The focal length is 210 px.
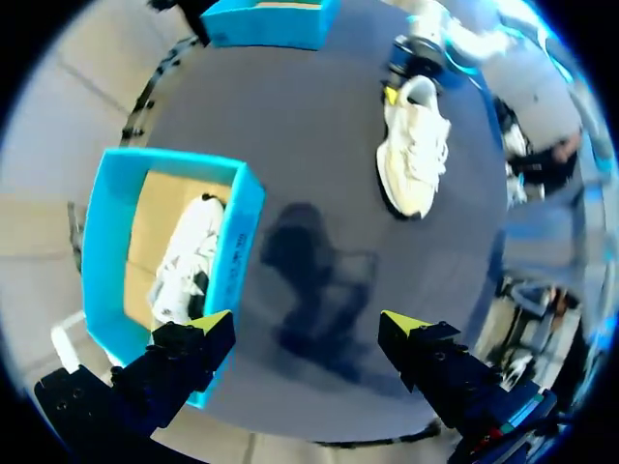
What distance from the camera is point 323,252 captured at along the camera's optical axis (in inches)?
14.01

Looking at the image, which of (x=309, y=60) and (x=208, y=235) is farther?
(x=309, y=60)

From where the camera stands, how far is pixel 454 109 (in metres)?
0.38

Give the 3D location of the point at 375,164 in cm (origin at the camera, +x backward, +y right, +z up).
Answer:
(-36.3, 13.1, 13.8)

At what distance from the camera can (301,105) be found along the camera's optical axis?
0.36 metres

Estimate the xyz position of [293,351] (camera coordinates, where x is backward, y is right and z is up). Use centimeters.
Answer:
(-35.1, -2.8, -22.2)

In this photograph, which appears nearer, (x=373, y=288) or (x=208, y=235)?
(x=208, y=235)

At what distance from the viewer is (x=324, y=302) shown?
355mm

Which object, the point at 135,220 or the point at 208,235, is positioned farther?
the point at 135,220

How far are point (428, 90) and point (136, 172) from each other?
2.022ft

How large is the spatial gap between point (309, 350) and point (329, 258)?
185 mm

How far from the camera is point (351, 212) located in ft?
1.18

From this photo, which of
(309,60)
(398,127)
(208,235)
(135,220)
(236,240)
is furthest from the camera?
(309,60)

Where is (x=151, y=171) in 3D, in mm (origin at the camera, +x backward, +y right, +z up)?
(-331, -339, 141)

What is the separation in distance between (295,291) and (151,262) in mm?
306

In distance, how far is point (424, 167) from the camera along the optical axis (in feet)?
0.92

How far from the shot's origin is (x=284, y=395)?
34.9 cm

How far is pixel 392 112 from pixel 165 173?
477mm

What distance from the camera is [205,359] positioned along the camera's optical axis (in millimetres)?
69

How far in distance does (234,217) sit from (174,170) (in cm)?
18.9

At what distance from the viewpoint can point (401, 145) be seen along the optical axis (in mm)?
302

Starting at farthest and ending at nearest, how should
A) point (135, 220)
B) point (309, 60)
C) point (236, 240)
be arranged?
point (309, 60) → point (135, 220) → point (236, 240)

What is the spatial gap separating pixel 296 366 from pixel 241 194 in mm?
339
